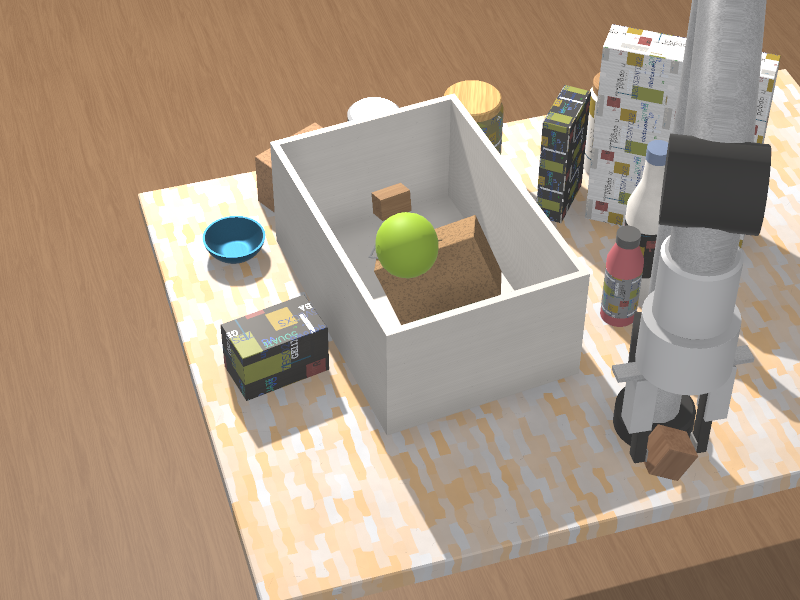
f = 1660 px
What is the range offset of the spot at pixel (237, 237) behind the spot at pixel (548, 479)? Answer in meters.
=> Around 0.29 meters
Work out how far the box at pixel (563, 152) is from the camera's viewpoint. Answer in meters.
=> Around 2.19 meters
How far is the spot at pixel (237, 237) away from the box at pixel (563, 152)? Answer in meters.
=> Around 0.45 meters
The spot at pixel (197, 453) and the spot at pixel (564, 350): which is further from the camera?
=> The spot at pixel (197, 453)
